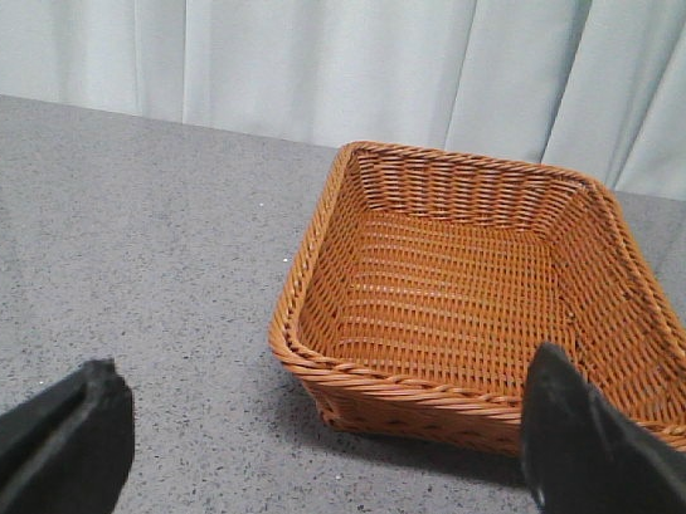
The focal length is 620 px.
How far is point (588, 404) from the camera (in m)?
0.086
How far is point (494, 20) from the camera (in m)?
0.650
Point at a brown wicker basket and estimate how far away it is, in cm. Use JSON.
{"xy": [442, 263], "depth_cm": 52.4}
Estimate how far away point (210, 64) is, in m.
0.712
